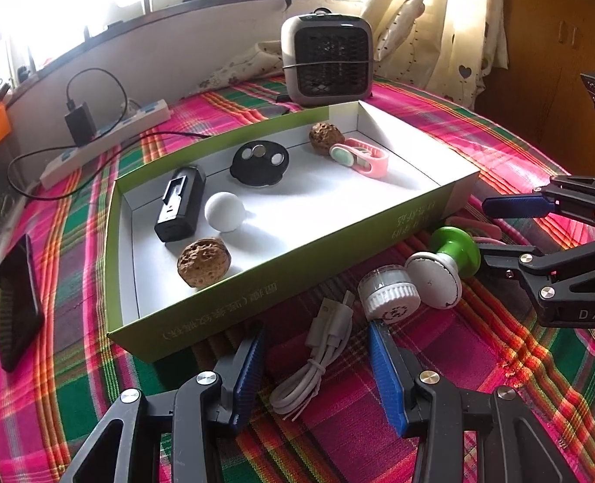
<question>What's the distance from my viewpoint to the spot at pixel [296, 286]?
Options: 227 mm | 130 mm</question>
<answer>130 mm</answer>
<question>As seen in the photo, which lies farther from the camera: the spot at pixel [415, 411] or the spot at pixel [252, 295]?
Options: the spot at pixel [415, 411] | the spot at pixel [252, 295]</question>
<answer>the spot at pixel [252, 295]</answer>
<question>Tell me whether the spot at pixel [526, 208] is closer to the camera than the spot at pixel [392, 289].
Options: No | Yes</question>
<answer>No</answer>
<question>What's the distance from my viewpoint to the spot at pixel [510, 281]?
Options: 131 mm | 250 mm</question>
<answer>131 mm</answer>
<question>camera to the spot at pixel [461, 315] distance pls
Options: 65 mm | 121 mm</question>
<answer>121 mm</answer>
